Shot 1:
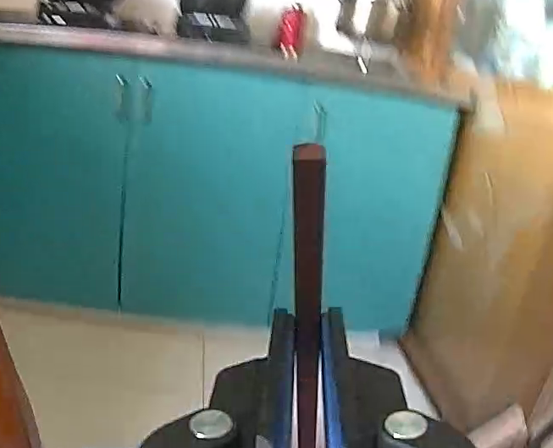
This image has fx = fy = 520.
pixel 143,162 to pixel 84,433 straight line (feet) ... 2.1
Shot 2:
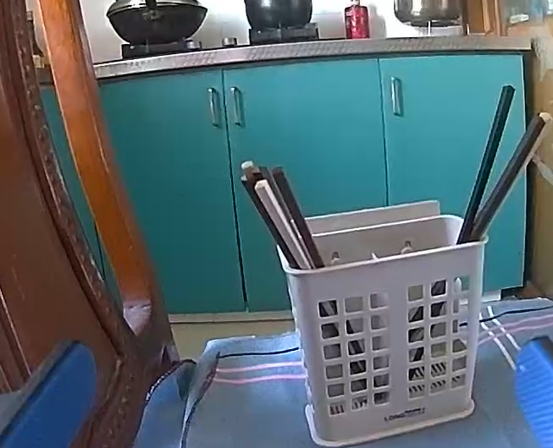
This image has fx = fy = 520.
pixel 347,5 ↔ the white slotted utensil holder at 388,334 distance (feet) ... 5.3
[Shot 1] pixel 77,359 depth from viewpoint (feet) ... 4.0
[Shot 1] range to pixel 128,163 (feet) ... 4.1
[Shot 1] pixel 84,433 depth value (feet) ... 3.3
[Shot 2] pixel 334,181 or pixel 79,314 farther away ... pixel 334,181
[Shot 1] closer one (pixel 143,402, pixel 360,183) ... pixel 143,402
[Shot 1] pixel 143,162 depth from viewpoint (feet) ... 4.1
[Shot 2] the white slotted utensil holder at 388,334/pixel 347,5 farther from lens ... pixel 347,5
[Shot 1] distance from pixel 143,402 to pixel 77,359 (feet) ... 0.7
